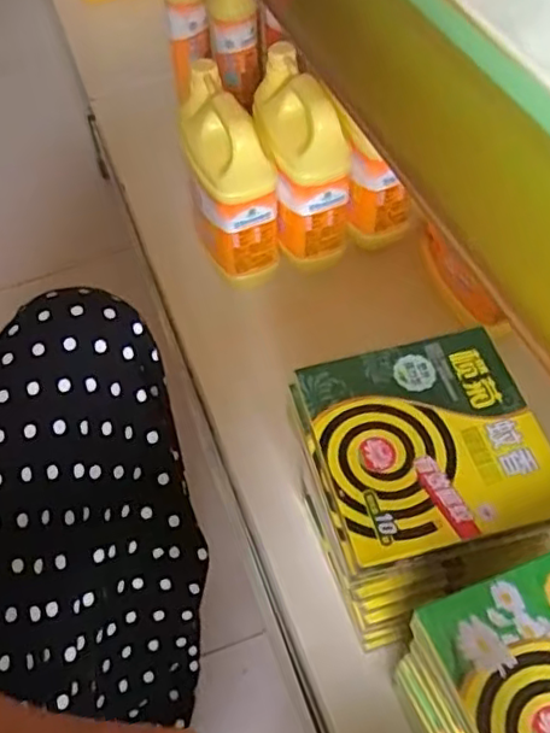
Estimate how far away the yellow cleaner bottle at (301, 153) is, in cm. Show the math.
Endpoints: (280, 41), (327, 259)
Real size ≈ 24.0 cm
Apparent size = √((327 - 280)² + (259 - 41)²) = 223 px
Focal length ≈ 700 px
Depth = focal length · real size / apparent size = 700 · 24.0 / 223 = 75.3 cm
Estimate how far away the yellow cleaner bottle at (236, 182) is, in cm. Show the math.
Endpoints: (208, 59), (247, 280)
Real size ≈ 23.7 cm
Apparent size = √((247 - 208)² + (280 - 59)²) = 224 px
Depth = focal length · real size / apparent size = 700 · 23.7 / 224 = 74.1 cm
